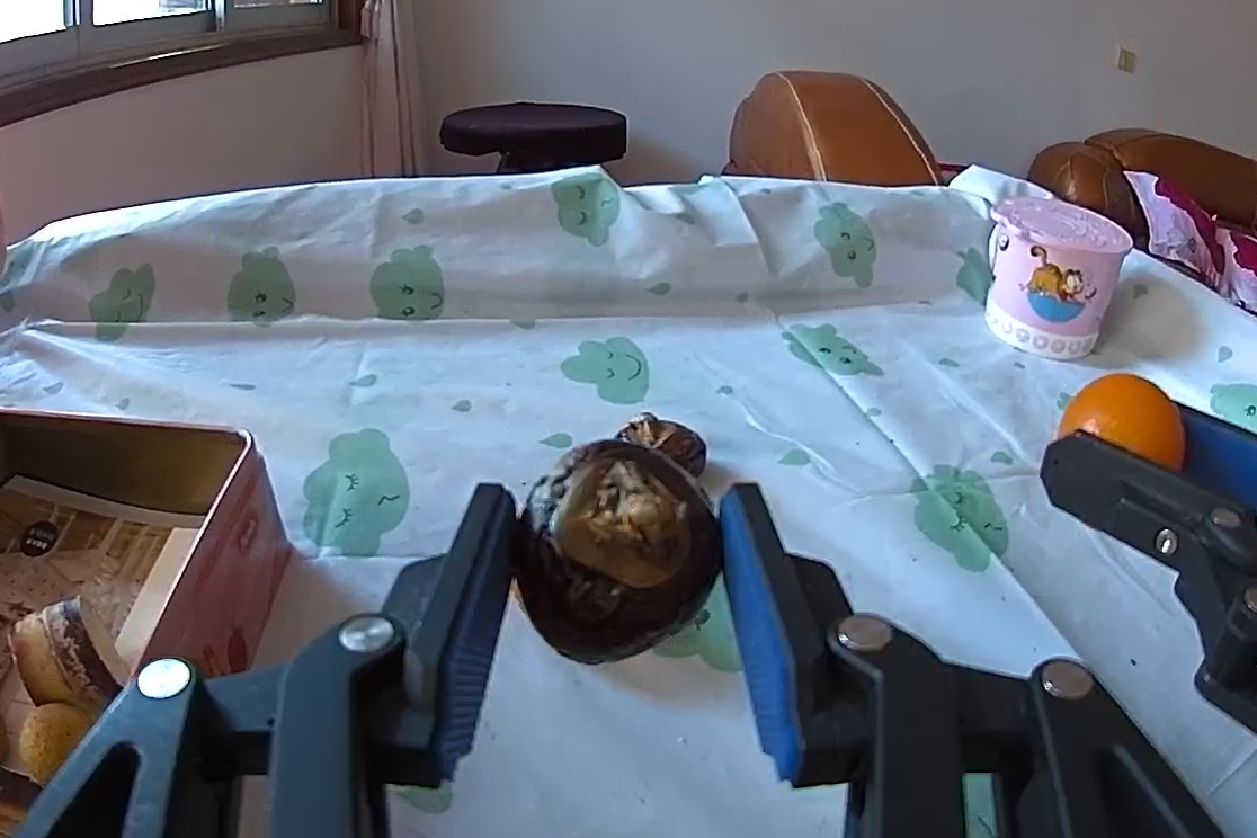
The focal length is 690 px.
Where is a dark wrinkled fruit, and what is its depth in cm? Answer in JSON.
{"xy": [620, 542], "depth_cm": 10.7}
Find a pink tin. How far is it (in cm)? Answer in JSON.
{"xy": [1058, 257], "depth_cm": 35.6}
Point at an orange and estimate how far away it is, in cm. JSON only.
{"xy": [1120, 410], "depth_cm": 12.7}
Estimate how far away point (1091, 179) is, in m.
1.953
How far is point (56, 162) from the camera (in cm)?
97.5
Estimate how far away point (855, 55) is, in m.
2.288
